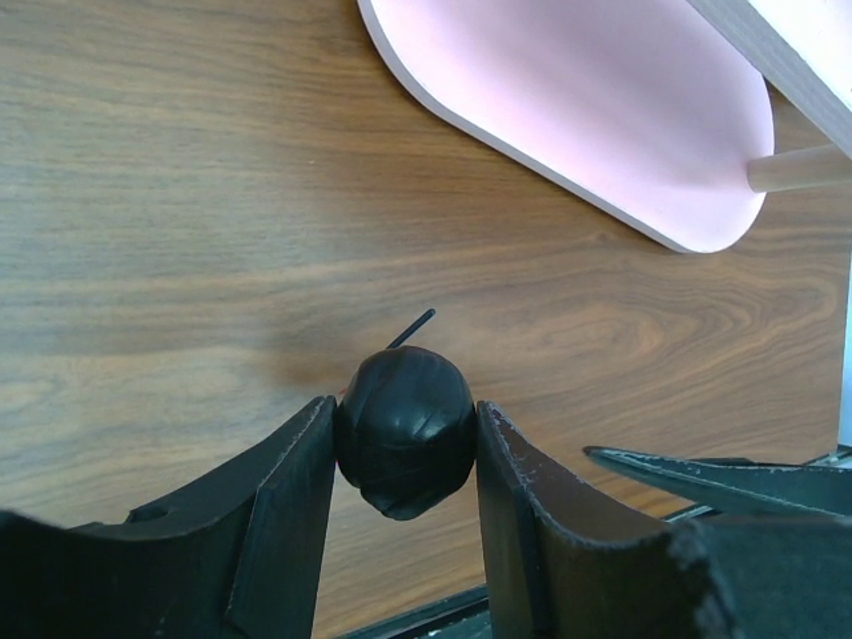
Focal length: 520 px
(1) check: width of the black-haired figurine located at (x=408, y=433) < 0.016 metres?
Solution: No
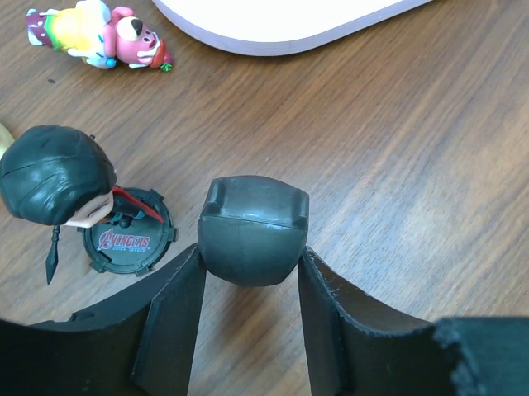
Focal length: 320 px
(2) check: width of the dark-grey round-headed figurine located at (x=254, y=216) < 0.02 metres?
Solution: No
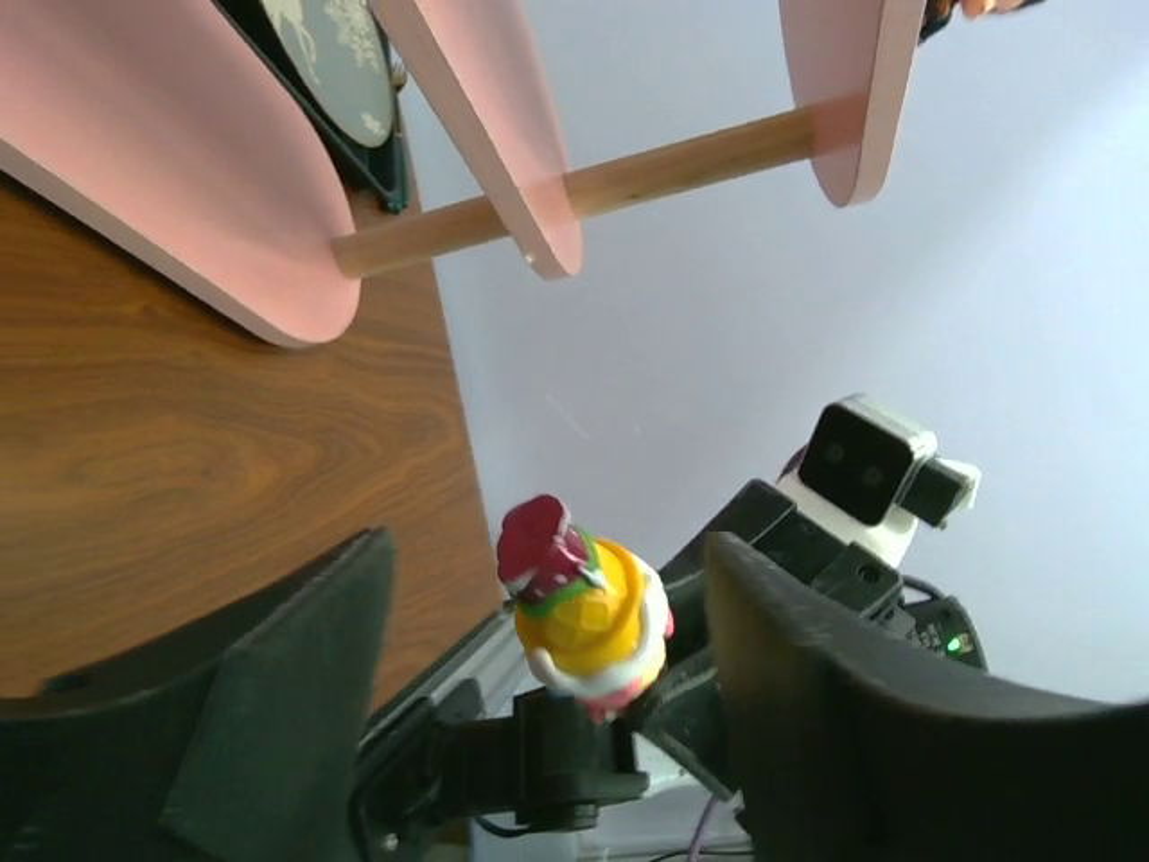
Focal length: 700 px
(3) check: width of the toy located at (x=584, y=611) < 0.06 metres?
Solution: Yes
